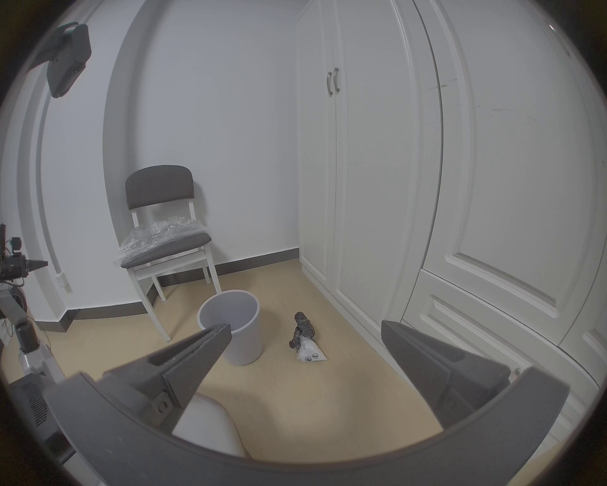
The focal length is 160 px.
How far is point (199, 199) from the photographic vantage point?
0.927 metres

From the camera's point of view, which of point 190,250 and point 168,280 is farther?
point 168,280

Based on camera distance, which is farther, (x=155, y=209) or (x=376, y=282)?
(x=155, y=209)

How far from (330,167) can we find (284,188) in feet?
1.893

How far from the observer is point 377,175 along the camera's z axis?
440 mm

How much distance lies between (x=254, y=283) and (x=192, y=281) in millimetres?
484

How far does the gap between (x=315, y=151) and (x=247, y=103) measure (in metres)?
0.641

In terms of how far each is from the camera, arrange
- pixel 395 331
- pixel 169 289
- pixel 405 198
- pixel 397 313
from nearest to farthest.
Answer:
pixel 395 331, pixel 405 198, pixel 397 313, pixel 169 289

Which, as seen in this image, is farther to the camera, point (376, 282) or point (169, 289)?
point (169, 289)

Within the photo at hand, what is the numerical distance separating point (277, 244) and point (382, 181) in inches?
38.73

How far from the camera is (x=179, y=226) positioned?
663 mm

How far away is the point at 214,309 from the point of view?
576 mm

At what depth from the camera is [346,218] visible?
616 mm

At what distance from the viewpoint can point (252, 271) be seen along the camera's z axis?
48.06 inches

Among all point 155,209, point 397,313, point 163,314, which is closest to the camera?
point 397,313

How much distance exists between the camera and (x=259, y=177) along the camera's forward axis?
104.9cm

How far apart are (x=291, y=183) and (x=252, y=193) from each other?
0.297 meters

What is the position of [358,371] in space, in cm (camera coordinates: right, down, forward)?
(21.6, 49.2, 51.0)

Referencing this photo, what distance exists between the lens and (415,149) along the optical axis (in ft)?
1.018

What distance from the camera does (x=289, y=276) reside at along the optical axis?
1162mm

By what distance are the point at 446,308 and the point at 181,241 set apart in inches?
35.93

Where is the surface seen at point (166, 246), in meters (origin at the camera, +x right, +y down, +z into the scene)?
(-0.540, 0.010, 0.530)

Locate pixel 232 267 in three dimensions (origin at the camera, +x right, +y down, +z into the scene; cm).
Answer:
(-53.8, 18.1, 118.0)
